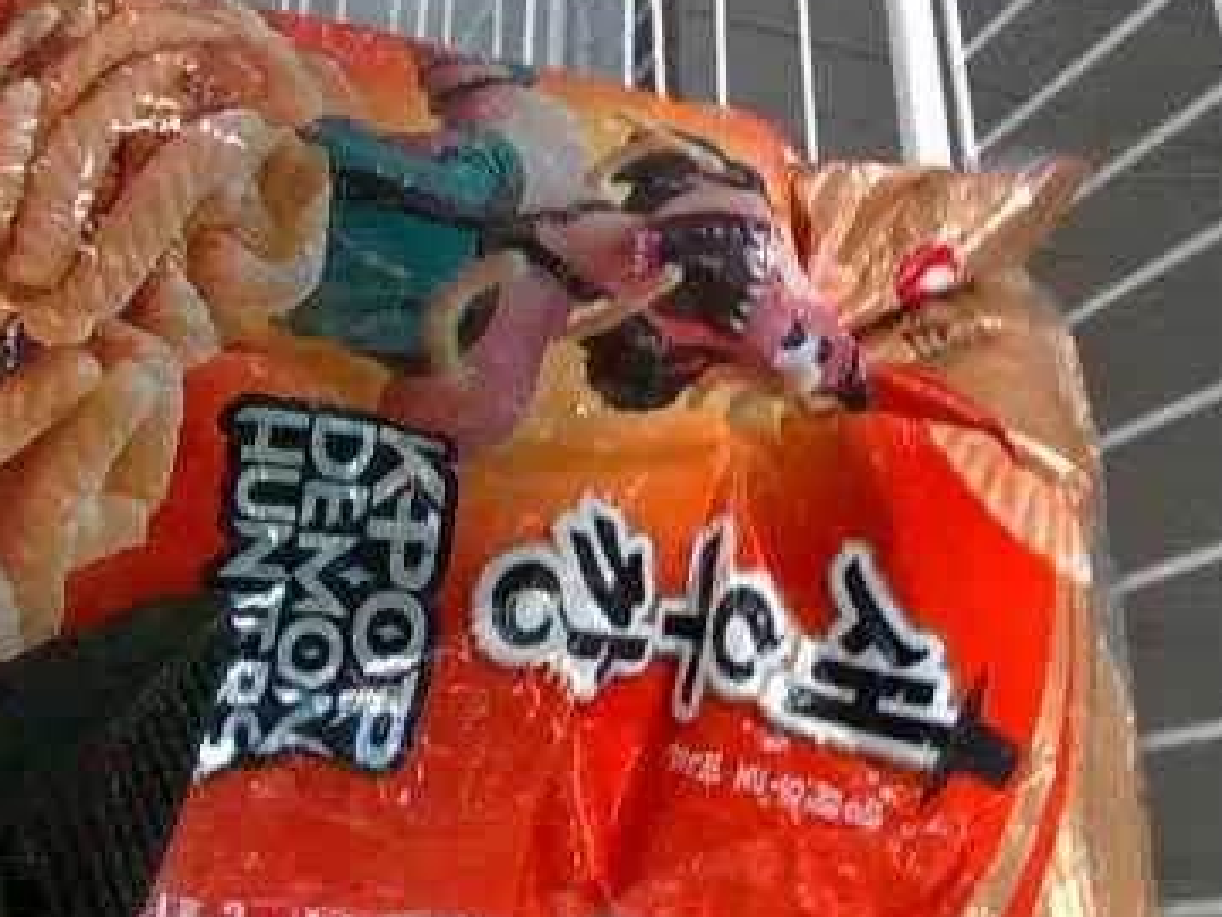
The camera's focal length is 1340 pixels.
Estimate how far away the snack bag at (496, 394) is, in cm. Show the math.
True span: about 13.5 cm
Edge pixels: (397, 911), (558, 77)
Span in pixels = sqrt((558 - 397)^2 + (911 - 77)^2) = 849 px
Depth = focal length * true span / span in pixels = 1340 * 13.5 / 849 = 21.3 cm
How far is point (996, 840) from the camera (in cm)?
18.9
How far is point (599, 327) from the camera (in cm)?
21.0
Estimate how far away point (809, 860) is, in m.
0.192
